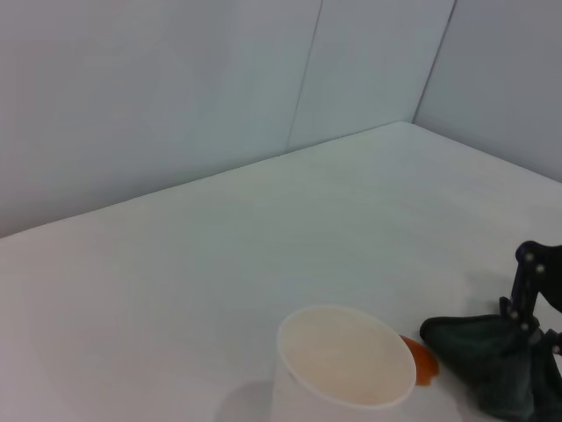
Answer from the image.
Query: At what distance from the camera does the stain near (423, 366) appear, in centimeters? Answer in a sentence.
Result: The camera sees the stain near (423, 366) at a depth of 40.4 centimeters.
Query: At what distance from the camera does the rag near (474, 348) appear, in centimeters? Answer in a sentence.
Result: The camera sees the rag near (474, 348) at a depth of 38.9 centimeters.
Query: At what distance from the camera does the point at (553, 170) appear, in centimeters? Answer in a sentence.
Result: The camera sees the point at (553, 170) at a depth of 85.6 centimeters.
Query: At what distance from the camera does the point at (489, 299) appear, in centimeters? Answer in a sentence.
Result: The camera sees the point at (489, 299) at a depth of 50.7 centimeters.
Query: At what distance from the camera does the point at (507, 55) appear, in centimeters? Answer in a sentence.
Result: The camera sees the point at (507, 55) at a depth of 84.8 centimeters.
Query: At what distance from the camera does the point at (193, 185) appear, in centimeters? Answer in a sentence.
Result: The camera sees the point at (193, 185) at a depth of 57.6 centimeters.
